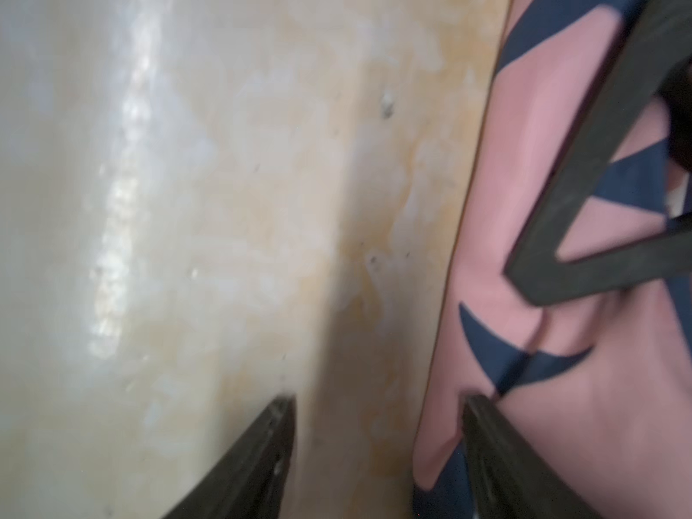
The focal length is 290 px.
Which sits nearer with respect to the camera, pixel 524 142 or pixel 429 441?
pixel 524 142

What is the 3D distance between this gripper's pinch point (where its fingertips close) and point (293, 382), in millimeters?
31

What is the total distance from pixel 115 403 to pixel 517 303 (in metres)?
0.125

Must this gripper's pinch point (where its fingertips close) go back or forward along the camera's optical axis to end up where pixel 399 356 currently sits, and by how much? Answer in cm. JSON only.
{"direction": "forward", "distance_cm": 2.0}

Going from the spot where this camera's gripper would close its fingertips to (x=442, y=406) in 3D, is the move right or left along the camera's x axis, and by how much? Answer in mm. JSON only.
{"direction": "right", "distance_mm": 26}

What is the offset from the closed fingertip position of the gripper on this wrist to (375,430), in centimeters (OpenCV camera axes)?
(0.3, 1.4, 2.1)

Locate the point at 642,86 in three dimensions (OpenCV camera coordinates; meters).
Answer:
(0.072, -0.039, 0.064)

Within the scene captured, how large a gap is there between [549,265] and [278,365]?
0.300ft

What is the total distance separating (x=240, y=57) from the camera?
0.285 ft

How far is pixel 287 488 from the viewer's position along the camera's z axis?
0.110 meters

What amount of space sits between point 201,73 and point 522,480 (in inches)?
4.88

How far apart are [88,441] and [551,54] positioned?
0.169 metres

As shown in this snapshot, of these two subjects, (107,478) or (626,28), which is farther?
(107,478)

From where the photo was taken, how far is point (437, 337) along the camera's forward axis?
0.386ft

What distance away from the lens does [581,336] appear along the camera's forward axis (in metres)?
0.081

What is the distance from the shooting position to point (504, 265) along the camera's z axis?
0.293 feet

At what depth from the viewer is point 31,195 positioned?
0.080 metres

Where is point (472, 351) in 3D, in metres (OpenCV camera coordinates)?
(0.043, 0.029, 0.095)

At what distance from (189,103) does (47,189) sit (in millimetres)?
40

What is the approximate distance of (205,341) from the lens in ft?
0.315

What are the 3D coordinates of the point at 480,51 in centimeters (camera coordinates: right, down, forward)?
(5.2, -7.4, 10.6)

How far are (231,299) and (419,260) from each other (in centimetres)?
6.7

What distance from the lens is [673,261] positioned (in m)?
0.068

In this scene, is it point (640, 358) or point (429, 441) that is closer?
point (640, 358)

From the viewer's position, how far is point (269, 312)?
0.100m
